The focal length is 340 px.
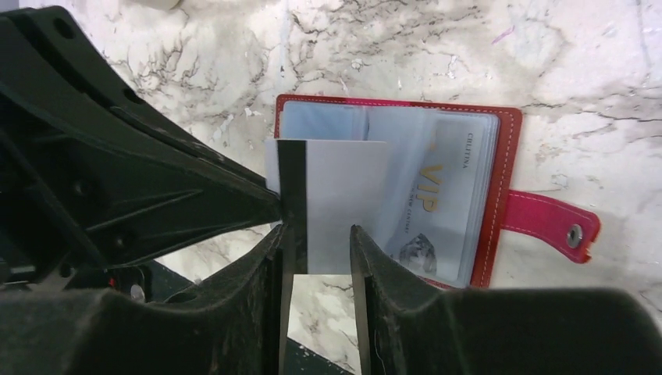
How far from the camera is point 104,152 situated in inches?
5.14

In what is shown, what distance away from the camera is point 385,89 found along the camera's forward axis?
20.3 centimetres

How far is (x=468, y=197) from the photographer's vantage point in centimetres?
17.7

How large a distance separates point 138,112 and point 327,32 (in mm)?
131

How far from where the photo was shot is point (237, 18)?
0.260 m

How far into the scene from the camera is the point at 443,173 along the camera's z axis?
183mm

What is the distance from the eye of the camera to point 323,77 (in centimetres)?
22.6

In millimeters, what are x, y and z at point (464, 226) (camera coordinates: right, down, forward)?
(70, 20, 181)

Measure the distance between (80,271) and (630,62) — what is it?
25.2cm

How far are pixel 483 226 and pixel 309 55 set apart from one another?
0.155 metres

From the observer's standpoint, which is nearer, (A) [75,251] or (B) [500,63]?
(A) [75,251]

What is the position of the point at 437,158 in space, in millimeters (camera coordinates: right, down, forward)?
(57, -17, 184)

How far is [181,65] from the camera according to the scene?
30.5 centimetres

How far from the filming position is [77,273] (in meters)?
0.142

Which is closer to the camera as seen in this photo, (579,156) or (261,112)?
(579,156)

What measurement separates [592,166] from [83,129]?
8.29 inches

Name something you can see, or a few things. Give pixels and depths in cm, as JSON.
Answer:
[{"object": "card", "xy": [336, 203], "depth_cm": 15.5}]
